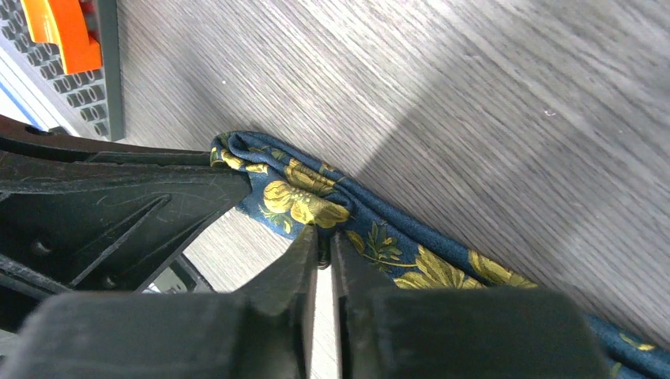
Compare the depth of point x=637, y=155 and point x=218, y=121. Which is farther?
1) point x=637, y=155
2) point x=218, y=121
2
the camera and point x=236, y=53 less than 30cm apart?
1) Yes
2) No
1
What's the camera's distance to point x=254, y=69?
1) 7cm
2) 14cm
3) 66cm
4) 31cm
2
Range to point x=364, y=103?
1) 47cm
2) 24cm
3) 12cm
4) 94cm
3
I need the actual distance from point x=615, y=144 to point x=254, y=69, not the on-screen one.
1) 12cm
2) 18cm
1
Calculate the distance from point x=236, y=53 to point x=218, y=121.
4cm
Camera distance of point x=464, y=26?
1) 15cm
2) 3cm
3) 5cm
4) 9cm
4
